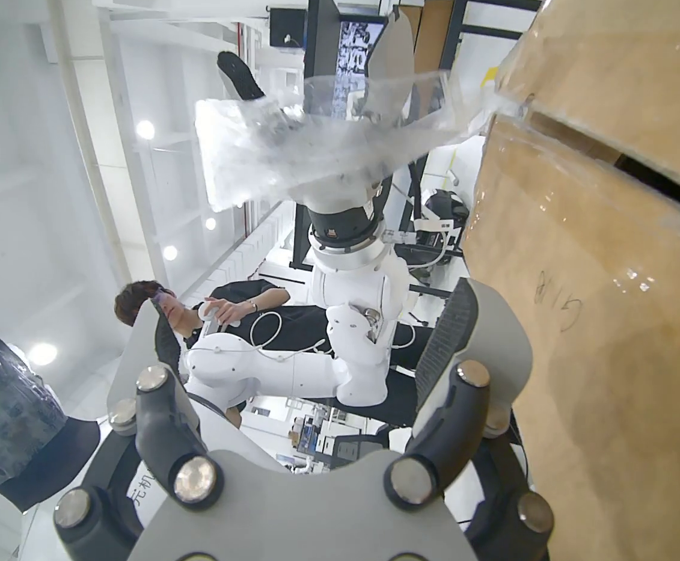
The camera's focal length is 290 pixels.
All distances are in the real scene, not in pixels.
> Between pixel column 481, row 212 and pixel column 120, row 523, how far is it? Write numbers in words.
Eleven inches
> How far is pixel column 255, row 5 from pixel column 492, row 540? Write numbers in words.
One hundred sixty-seven inches
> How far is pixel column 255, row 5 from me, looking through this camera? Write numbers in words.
One hundred thirteen inches
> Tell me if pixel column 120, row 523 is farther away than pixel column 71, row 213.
No
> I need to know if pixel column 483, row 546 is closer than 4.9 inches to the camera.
Yes
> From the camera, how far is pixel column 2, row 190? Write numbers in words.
Eighty-two inches
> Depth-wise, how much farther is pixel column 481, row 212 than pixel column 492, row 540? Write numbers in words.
Seven inches
